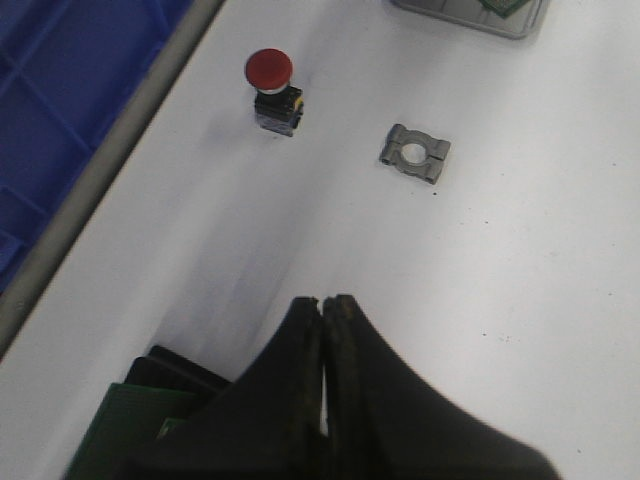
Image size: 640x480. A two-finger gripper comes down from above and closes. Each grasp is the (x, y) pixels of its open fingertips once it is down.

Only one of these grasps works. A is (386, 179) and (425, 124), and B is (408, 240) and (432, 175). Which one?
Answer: A

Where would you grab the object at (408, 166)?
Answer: [[400, 184], [427, 126]]

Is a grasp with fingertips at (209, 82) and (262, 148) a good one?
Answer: No

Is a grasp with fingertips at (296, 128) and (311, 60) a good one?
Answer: No

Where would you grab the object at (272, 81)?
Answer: [[240, 99], [307, 81]]

